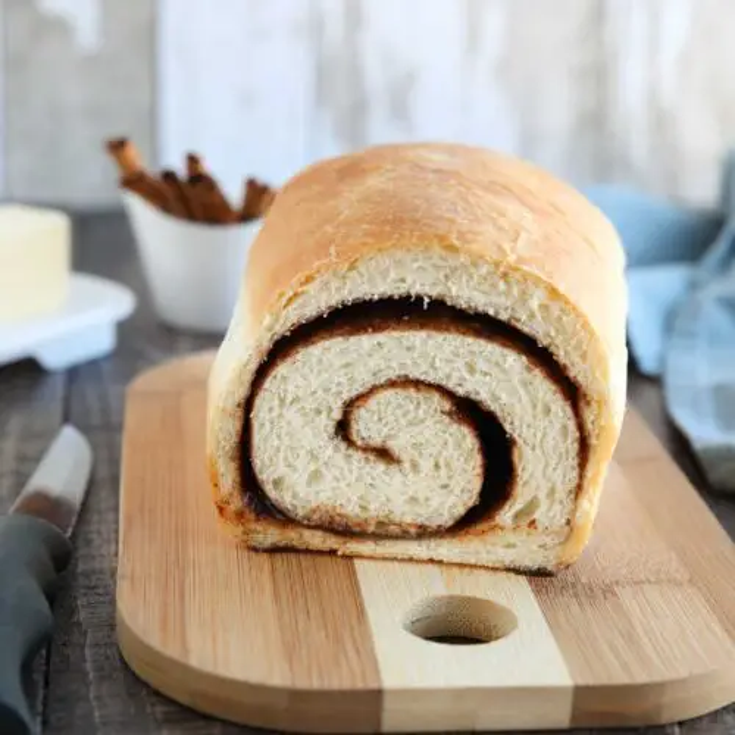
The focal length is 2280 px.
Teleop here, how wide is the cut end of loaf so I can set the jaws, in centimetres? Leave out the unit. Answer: 12.7
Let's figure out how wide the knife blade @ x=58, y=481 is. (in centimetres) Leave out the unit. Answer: 1.8
